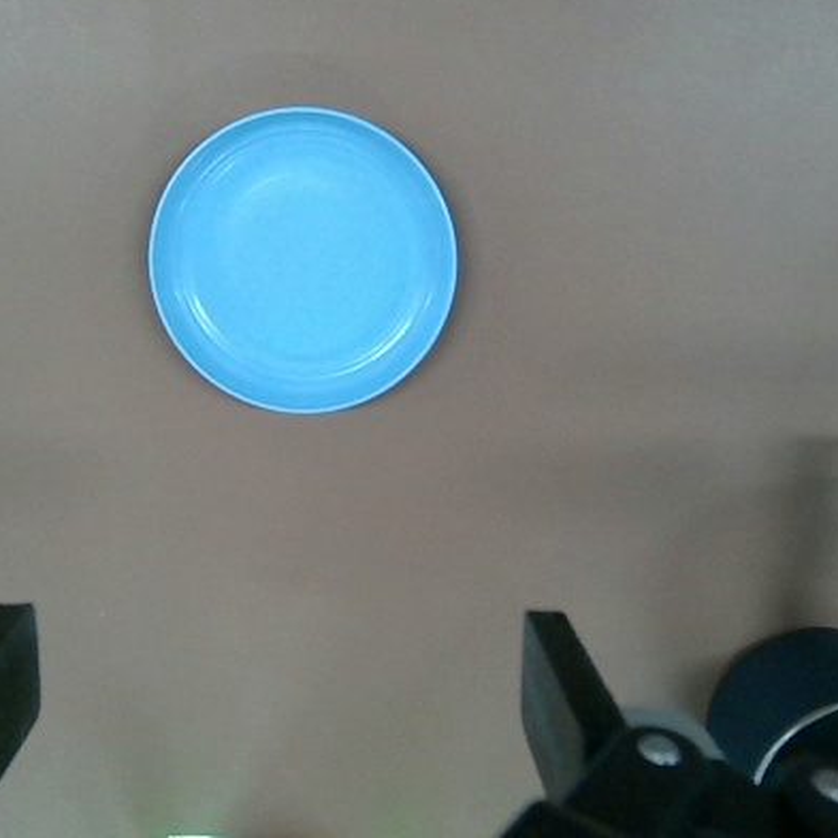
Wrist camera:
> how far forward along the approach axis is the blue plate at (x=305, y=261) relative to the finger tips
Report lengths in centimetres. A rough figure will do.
40
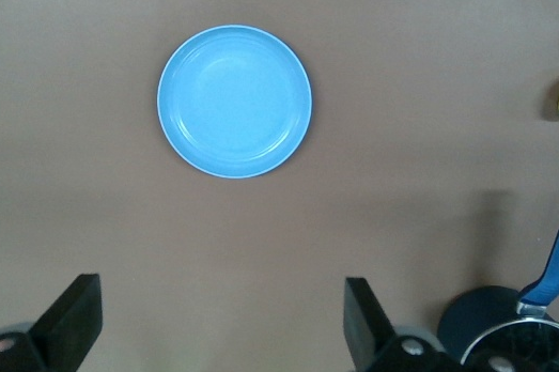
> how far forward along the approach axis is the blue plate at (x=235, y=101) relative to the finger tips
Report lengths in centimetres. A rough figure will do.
40
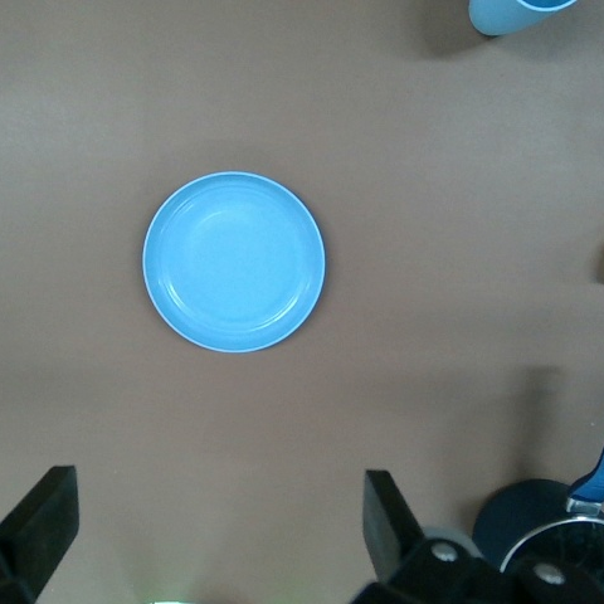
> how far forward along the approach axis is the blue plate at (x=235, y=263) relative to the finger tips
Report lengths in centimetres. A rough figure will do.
40
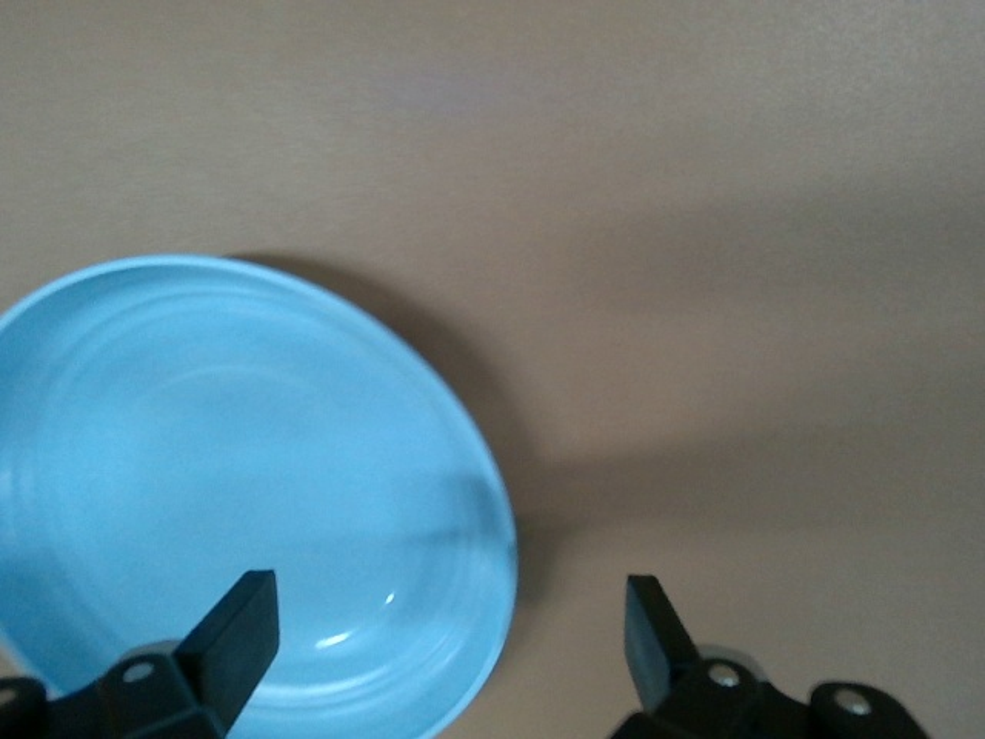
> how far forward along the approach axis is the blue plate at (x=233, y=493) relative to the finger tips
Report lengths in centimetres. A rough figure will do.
5
